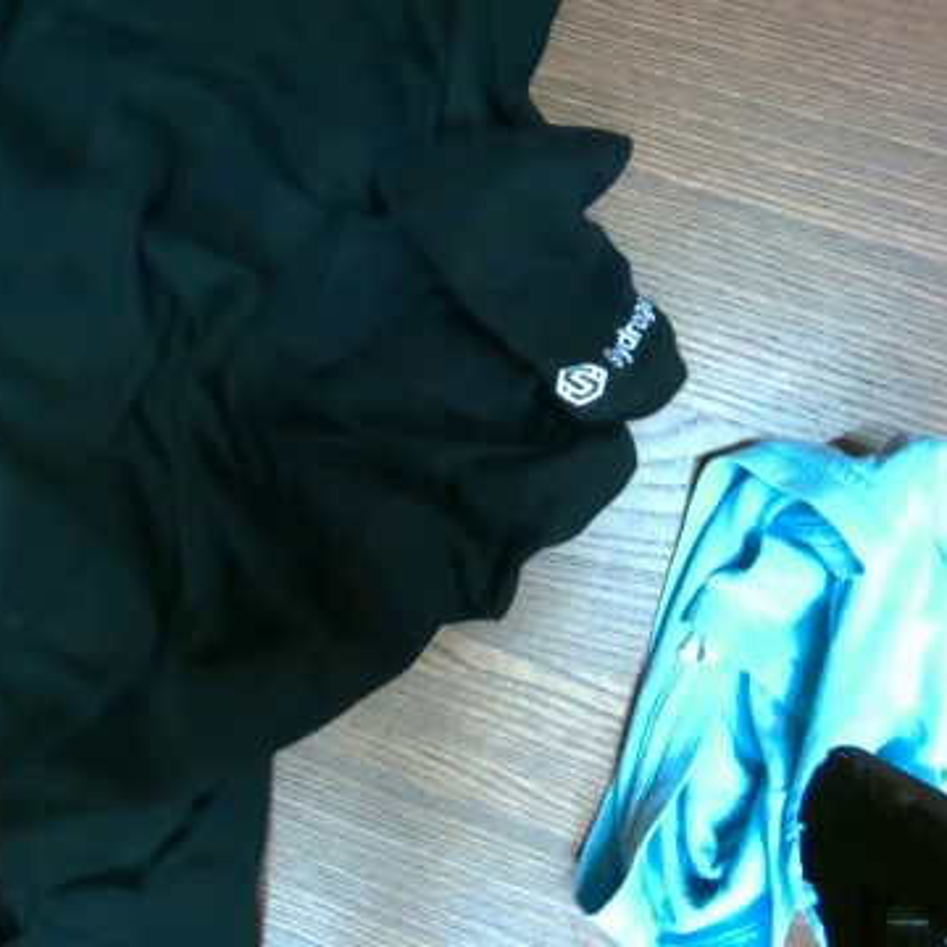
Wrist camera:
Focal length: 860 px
Which image half, right or left, should the arm drop a lid in so it is on the other side from the part of the gathered blue cloth at <832, 645>?
A) right
B) left
B) left
Would pulling the gathered blue cloth at <832, 645> to the left bring it closer to the centre of the photo?
A) no
B) yes
B) yes
